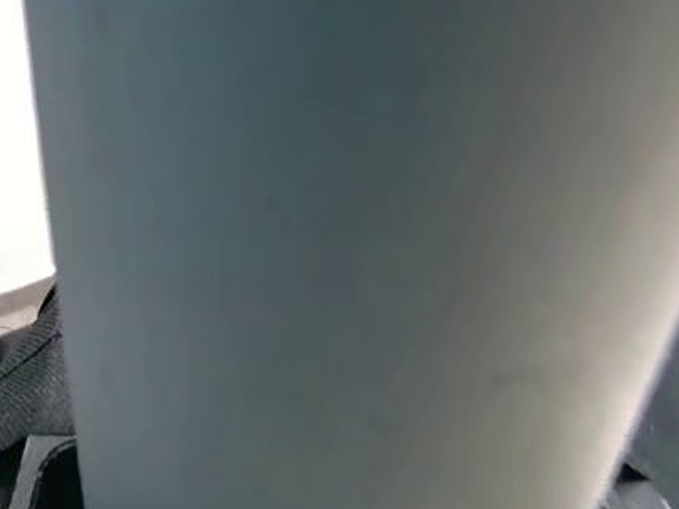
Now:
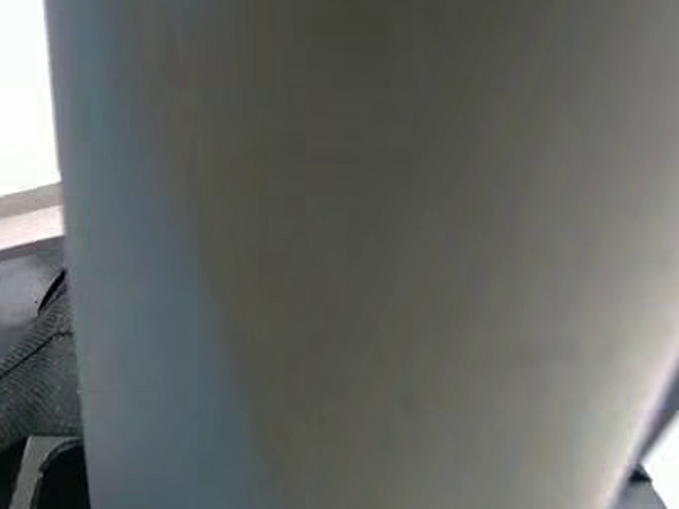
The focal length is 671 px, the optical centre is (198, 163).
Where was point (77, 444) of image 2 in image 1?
on the gripper
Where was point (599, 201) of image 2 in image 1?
[170, 328]
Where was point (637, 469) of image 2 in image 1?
on the gripper
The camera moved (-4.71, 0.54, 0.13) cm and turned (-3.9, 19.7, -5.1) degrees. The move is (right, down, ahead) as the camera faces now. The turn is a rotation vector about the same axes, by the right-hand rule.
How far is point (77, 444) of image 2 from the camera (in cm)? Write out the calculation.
In image 1: it moves with the camera, so can't triangulate
Depth by eye ≈ 6.6 cm
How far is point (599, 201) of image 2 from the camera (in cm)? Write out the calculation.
In image 1: (170, 328)
Lens distortion: small
Without the rotation = (170, 328) rotated by (3.9, -19.7, 5.1) degrees = (-86, 277)
Shift in x = -86 - 599 = -685 px
Pixels from centre = -86 - 198 = -284 px
Depth = (focal length * move right - pixels from centre * move ahead) / shift = (671 * (-4.71) - (-284) * 0.13) / (-685) = (-3160.41 - (-36.92)) / (-685) = -3123.49 / (-685) = 4.6 cm
